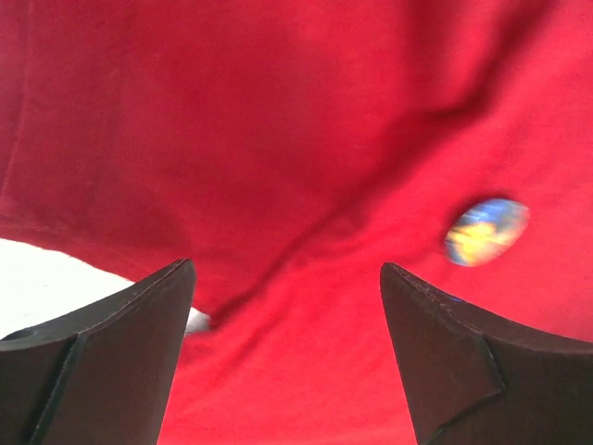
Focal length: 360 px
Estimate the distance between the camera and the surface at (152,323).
about 10.7 centimeters
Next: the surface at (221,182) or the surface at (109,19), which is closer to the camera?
the surface at (109,19)
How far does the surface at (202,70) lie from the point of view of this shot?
about 12.4 centimeters
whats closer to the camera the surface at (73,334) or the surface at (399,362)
the surface at (73,334)
